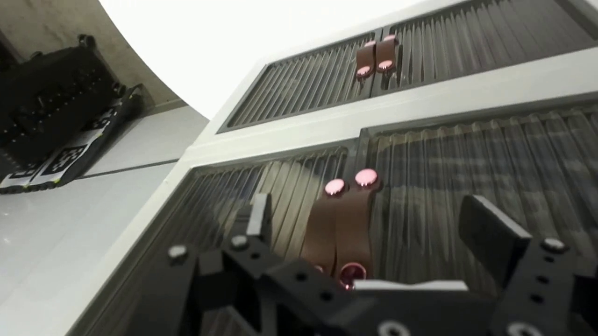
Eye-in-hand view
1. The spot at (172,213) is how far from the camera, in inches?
That's 13.6 in.
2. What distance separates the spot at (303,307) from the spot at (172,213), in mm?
Best guess: 294 mm.
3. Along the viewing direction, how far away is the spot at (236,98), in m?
0.524 m or so.
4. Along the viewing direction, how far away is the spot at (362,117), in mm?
Roughly 322 mm from the viewpoint.
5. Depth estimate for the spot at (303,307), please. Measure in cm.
Its depth is about 8.3 cm.
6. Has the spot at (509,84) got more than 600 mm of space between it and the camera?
No
